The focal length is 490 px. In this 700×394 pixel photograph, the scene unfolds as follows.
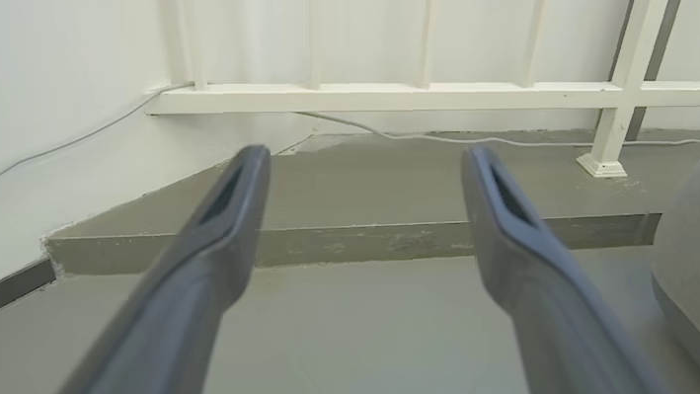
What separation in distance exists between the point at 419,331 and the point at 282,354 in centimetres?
18.9

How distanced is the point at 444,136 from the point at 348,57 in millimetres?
267

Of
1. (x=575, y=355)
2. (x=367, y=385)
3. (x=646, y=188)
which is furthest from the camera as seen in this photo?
(x=646, y=188)

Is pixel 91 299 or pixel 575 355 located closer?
pixel 575 355

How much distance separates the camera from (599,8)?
0.970 meters

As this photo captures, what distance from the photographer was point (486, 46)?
972 millimetres

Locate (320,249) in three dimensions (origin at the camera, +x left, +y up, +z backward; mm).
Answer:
(48, -82, -785)

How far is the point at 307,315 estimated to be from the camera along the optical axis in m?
0.715

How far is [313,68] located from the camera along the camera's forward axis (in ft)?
2.479

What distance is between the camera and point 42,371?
0.622 meters

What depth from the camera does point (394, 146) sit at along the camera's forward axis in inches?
39.34

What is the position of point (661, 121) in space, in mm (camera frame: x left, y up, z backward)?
(-706, 169, -1076)

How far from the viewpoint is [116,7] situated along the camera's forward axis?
2.108 ft

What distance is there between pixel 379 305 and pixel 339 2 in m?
0.572

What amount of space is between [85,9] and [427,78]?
1.702 ft

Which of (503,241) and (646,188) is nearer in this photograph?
(503,241)

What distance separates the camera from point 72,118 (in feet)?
2.182

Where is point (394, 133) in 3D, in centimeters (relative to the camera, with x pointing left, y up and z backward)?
(-9.4, 13.6, -102.5)

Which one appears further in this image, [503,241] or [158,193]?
[158,193]

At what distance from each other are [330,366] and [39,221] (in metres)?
0.461

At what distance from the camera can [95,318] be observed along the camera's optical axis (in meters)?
0.693

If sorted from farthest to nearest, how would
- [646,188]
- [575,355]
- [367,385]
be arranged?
[646,188] > [367,385] > [575,355]
